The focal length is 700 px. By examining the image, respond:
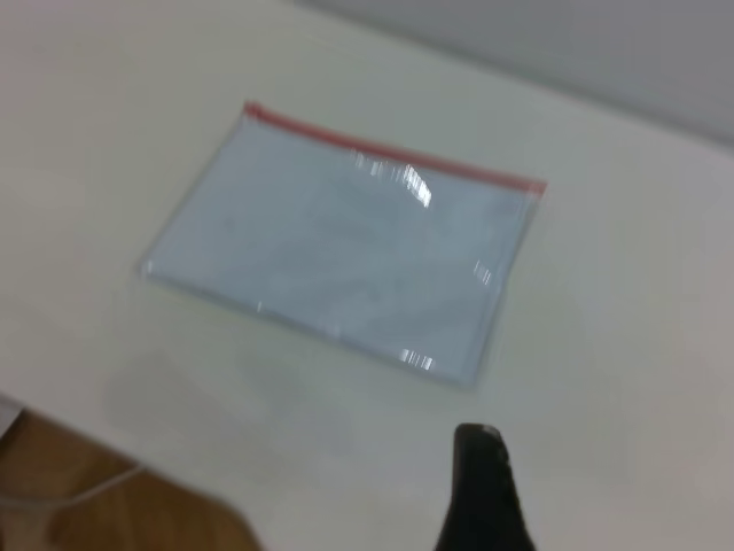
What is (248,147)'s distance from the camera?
0.721 metres

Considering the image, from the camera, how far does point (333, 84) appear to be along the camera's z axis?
78.2 centimetres

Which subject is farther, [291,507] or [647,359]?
[647,359]

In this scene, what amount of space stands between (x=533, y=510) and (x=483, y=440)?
451mm

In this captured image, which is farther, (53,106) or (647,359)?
(53,106)

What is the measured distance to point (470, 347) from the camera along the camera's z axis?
606 mm

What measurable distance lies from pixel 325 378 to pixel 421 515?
0.440 ft

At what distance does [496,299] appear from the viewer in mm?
635

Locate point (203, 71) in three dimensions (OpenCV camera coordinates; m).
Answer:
(-0.175, -0.233, 0.781)

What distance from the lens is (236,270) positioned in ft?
2.088

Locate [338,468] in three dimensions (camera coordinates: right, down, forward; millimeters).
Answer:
(-17, 145, 539)

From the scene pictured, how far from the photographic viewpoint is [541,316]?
0.627 metres

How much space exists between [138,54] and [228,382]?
1.390 ft

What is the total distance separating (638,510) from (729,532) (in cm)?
6.9

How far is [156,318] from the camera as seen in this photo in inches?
23.84

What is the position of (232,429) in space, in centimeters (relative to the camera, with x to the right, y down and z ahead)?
(-10.1, 11.7, 55.2)

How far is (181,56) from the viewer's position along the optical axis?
0.792m

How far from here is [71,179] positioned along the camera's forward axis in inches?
26.93

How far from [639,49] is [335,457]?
0.543 meters

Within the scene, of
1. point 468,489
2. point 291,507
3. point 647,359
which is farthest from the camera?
point 647,359

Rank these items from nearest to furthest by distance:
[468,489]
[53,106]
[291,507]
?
1. [468,489]
2. [291,507]
3. [53,106]

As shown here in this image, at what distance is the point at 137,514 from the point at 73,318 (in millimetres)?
658
